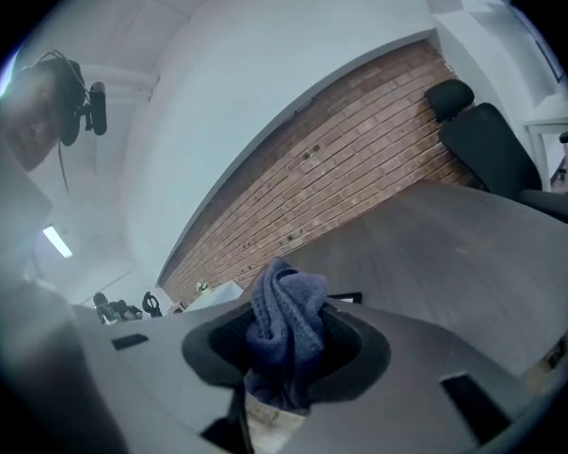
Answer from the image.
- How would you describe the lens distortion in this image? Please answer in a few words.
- Strong, wide-angle fisheye distortion.
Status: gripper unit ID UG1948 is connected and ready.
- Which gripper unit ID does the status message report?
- The status message reports gripper unit ID UG1948.
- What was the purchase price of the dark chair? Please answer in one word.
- Unknown
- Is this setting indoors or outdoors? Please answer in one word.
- Indoors
- what depth is the point at <171, 219> at
- About 1211 mm.
- Please compute the straight-line distance between the point at <355, 212> and the bunched blue cloth located at <288, 327>.
- About 796 mm.
